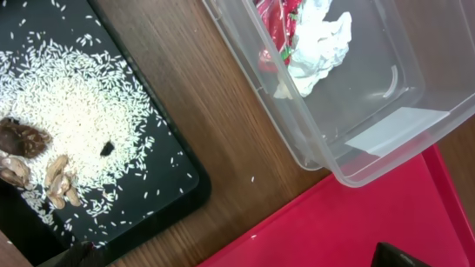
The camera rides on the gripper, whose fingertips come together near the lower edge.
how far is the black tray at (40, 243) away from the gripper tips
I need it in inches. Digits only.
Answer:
11.5
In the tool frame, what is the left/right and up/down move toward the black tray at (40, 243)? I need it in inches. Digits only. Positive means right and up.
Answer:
(-8.1, -5.4)
